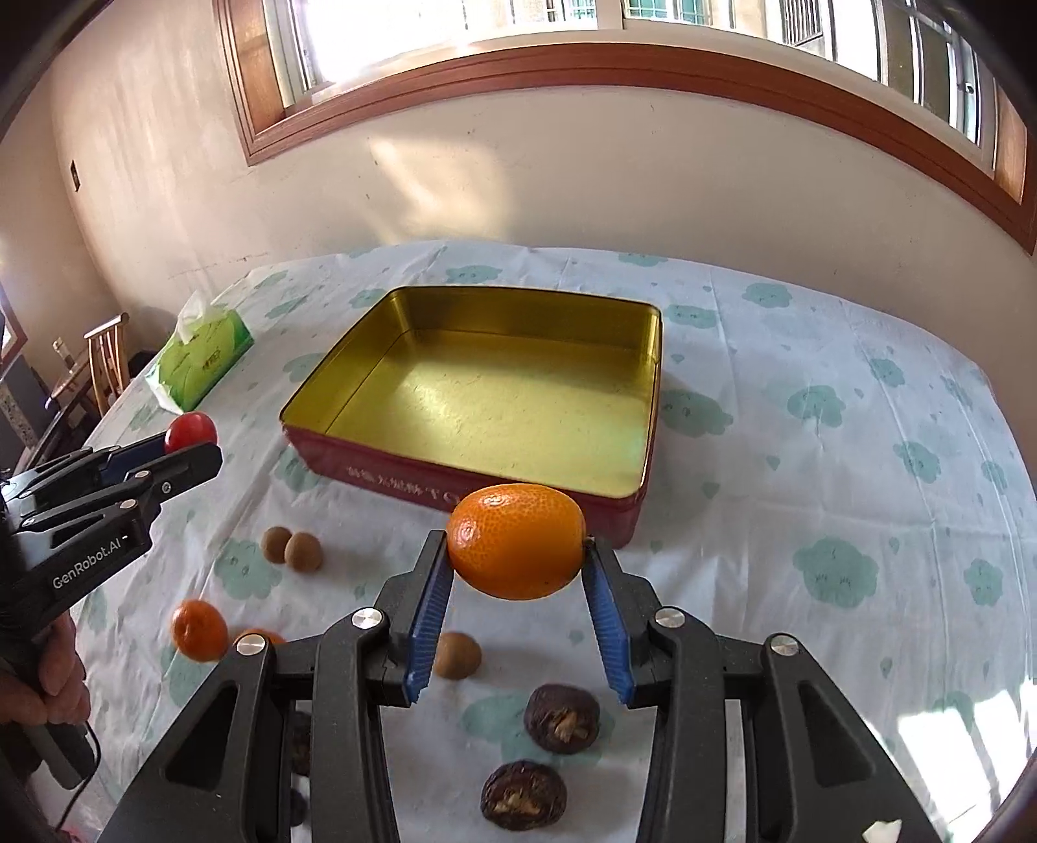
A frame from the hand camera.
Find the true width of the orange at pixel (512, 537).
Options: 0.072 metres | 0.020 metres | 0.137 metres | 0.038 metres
0.038 metres

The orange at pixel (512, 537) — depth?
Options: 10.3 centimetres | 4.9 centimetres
10.3 centimetres

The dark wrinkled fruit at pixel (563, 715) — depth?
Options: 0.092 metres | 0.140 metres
0.140 metres

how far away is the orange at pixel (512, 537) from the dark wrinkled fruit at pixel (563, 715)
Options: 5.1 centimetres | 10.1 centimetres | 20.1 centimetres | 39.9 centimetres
10.1 centimetres

